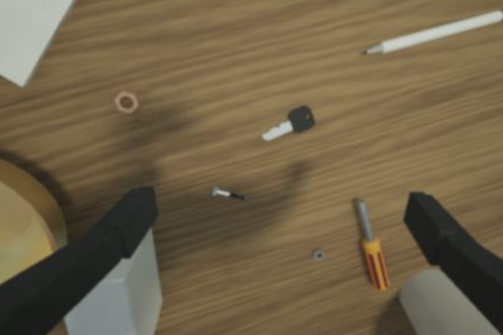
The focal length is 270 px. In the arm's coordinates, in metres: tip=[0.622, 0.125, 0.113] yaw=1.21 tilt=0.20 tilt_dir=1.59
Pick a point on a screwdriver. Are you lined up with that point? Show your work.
Screwdriver: pixel (372, 251)
Going straight down, the gripper lands at: (258, 132)
Gap right in the image: about 0.100 m
Gap up in the image: about -0.113 m
Image right, in the arm's axes = (cos(yaw), sin(yaw)) = (cos(1.21), sin(1.21)) = (0.353, 0.936)
Image up, in the arm's axes = (-sin(yaw), cos(yaw)) = (-0.936, 0.353)
Move = gap right * image right + gap up * image up = 0.100 * (0.353, 0.936) + (-0.113) * (-0.936, 0.353) = (0.141, 0.054) m
New position = tip + move = (0.622, 0.125) + (0.141, 0.054) = (0.763, 0.179) m
Length of the move = sqrt(0.141^2 + 0.054^2) = 0.151 m
Lined up (within 0.02 m)? 0.151 >= 0.02, so no
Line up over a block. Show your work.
Block: pixel (117, 317)
Going straight down, the gripper lands at: (258, 132)
Gap right in the image: about -0.095 m
Gap up in the image: about -0.099 m
Image right, in the arm's axes = (cos(yaw), sin(yaw)) = (cos(1.21), sin(1.21)) = (0.353, 0.936)
Image up, in the arm's axes = (-sin(yaw), cos(yaw)) = (-0.936, 0.353)
Move = gap right * image right + gap up * image up = -0.095 * (0.353, 0.936) + (-0.099) * (-0.936, 0.353) = (0.059, -0.124) m
New position = tip + move = (0.622, 0.125) + (0.059, -0.124) = (0.681, 0.001) m
Length of the move = sqrt(0.059^2 + (-0.124)^2) = 0.137 m
Lined up to begin with (within 0.02 m)? 0.137 >= 0.02, so no
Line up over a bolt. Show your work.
Bolt: pixel (227, 193)
Going straight down, the gripper lands at: (258, 132)
Gap right in the image: about -0.026 m
Gap up in the image: about -0.048 m
Image right, in the arm's axes = (cos(yaw), sin(yaw)) = (cos(1.21), sin(1.21)) = (0.353, 0.936)
Image up, in the arm's axes = (-sin(yaw), cos(yaw)) = (-0.936, 0.353)
Move = gap right * image right + gap up * image up = -0.026 * (0.353, 0.936) + (-0.048) * (-0.936, 0.353) = (0.036, -0.041) m
New position = tip + move = (0.622, 0.125) + (0.036, -0.041) = (0.658, 0.084) m
Length of the move = sqrt(0.036^2 + (-0.041)^2) = 0.055 m
Lined up to begin with (within 0.02 m)? 0.055 >= 0.02, so no
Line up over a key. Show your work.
Key: pixel (292, 123)
Going straight down, the gripper lands at: (258, 132)
Gap right in the image: about 0.026 m
Gap up in the image: about 0.007 m
Image right, in the arm's axes = (cos(yaw), sin(yaw)) = (cos(1.21), sin(1.21)) = (0.353, 0.936)
Image up, in the arm's axes = (-sin(yaw), cos(yaw)) = (-0.936, 0.353)
Move = gap right * image right + gap up * image up = 0.026 * (0.353, 0.936) + 0.007 * (-0.936, 0.353) = (0.003, 0.027) m
New position = tip + move = (0.622, 0.125) + (0.003, 0.027) = (0.625, 0.152) m
Length of the move = sqrt(0.003^2 + 0.027^2) = 0.027 m
Lined up to begin with (within 0.02 m)? 0.027 >= 0.02, so no
